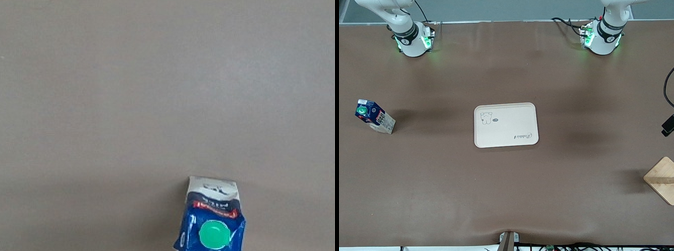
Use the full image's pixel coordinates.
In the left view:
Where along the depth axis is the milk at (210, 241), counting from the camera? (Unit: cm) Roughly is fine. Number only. 42
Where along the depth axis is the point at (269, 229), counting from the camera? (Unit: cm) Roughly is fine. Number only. 62
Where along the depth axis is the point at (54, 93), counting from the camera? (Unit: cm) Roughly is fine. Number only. 64
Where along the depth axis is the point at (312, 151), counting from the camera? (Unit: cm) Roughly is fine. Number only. 62
